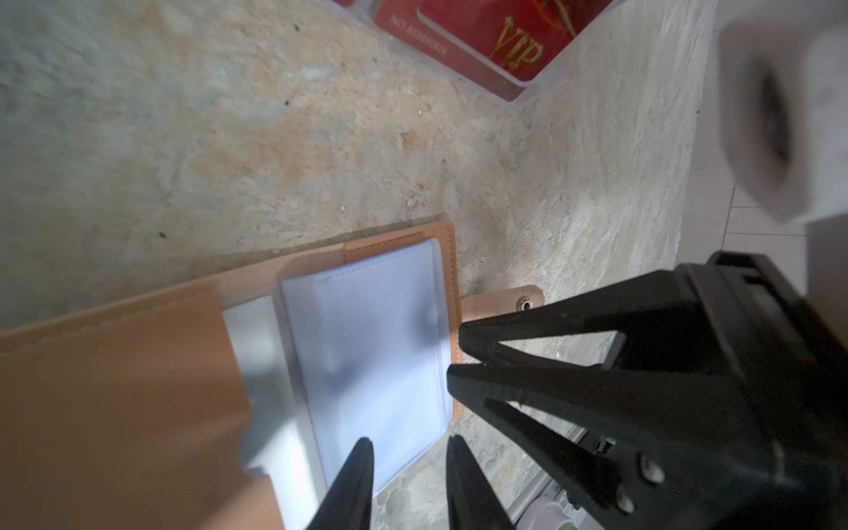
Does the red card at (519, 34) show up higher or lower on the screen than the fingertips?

Higher.

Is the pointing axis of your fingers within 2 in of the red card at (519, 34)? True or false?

False.

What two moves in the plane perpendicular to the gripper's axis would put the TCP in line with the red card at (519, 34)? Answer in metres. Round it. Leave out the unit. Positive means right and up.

(0.05, 0.12)

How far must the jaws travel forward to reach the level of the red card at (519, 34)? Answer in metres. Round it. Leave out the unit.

0.09

